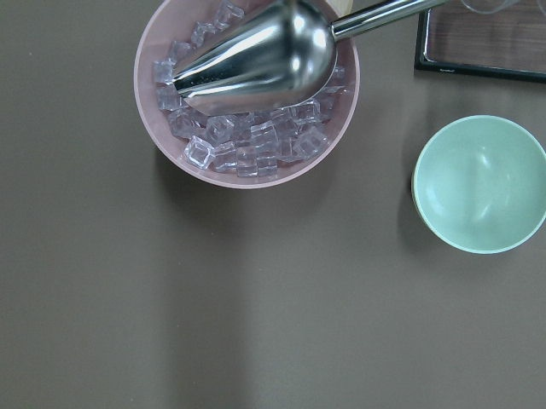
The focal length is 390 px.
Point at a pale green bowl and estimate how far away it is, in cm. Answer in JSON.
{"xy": [479, 182], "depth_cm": 42.8}
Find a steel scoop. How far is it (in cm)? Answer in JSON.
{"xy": [274, 60], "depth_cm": 33.2}
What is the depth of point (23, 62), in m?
0.447
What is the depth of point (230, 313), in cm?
43.4
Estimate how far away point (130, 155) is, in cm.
44.2
